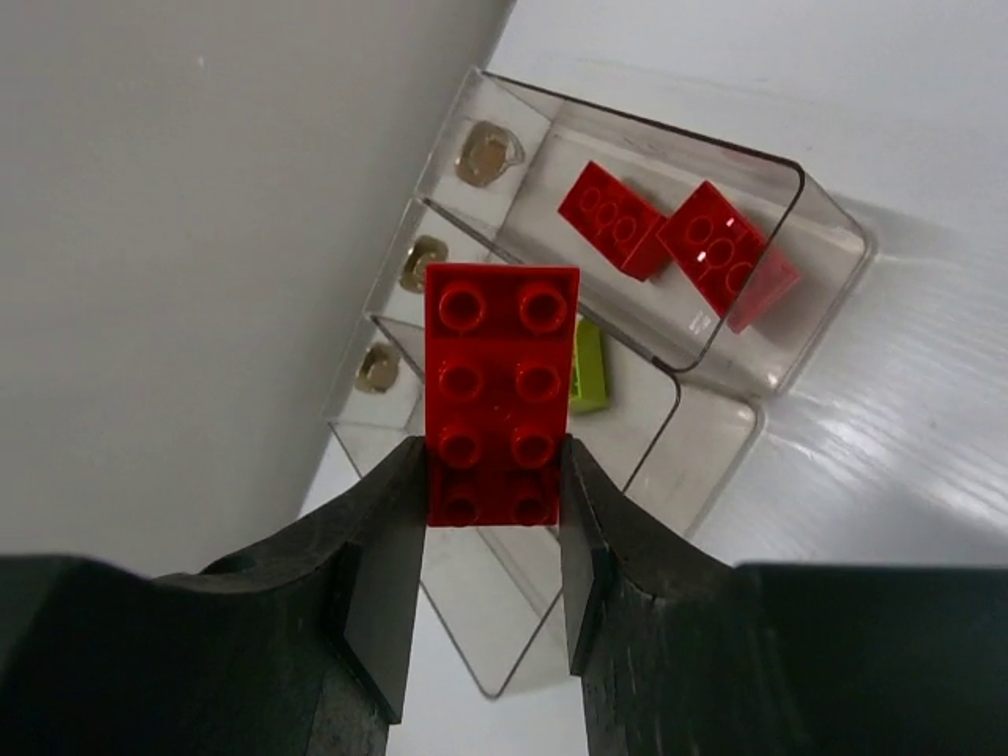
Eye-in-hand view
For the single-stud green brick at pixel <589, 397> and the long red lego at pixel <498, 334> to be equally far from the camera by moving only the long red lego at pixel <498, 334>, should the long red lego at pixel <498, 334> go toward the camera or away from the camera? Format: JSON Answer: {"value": "away from the camera"}
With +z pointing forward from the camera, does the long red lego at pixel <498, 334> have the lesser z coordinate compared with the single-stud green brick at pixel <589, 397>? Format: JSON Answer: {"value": "yes"}
